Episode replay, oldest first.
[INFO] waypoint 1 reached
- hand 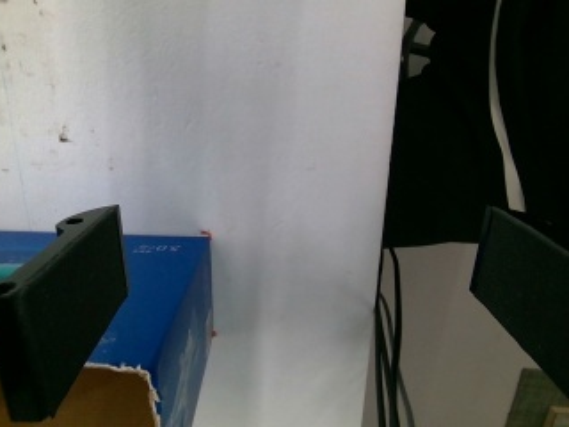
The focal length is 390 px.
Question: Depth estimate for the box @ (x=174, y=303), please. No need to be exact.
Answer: 0.22 m

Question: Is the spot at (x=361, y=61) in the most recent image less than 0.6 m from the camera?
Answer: yes

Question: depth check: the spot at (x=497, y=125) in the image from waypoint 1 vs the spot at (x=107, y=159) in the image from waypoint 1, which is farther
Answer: the spot at (x=497, y=125) in the image from waypoint 1

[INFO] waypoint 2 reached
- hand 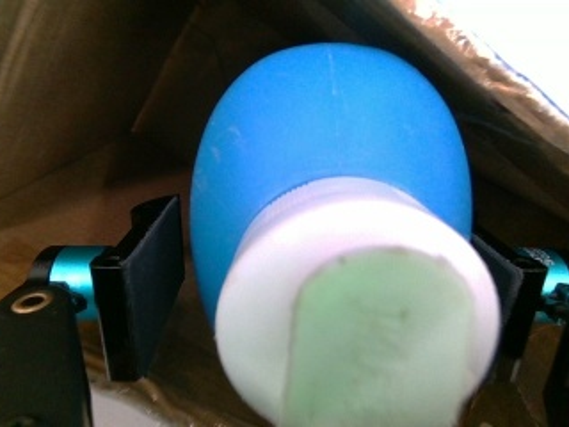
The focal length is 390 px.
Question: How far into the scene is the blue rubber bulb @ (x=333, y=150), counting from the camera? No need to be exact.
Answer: 0.06 m

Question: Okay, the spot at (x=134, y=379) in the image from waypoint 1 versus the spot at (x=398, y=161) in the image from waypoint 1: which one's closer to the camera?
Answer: the spot at (x=134, y=379) in the image from waypoint 1

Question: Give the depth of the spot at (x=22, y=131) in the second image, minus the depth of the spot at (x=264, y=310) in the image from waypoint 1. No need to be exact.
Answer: -0.25 m

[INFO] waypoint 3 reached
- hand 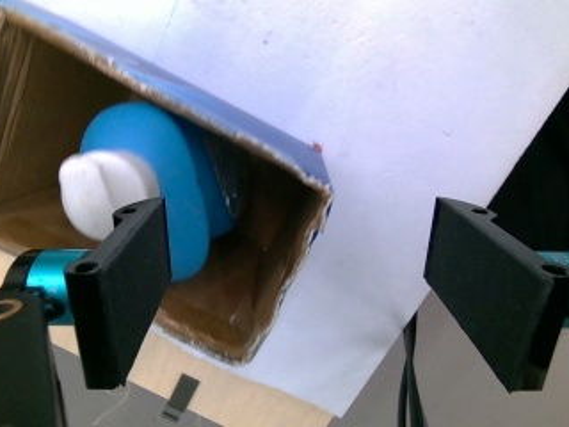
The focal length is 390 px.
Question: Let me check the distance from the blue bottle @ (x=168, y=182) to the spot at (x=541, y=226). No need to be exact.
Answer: 0.42 m

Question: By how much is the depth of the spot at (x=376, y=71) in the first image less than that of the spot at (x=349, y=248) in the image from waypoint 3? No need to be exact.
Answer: 0.05 m

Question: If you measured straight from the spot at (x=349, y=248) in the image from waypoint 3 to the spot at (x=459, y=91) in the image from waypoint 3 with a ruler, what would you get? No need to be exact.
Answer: 0.15 m

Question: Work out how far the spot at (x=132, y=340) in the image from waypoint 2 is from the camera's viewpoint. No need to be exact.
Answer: 0.07 m

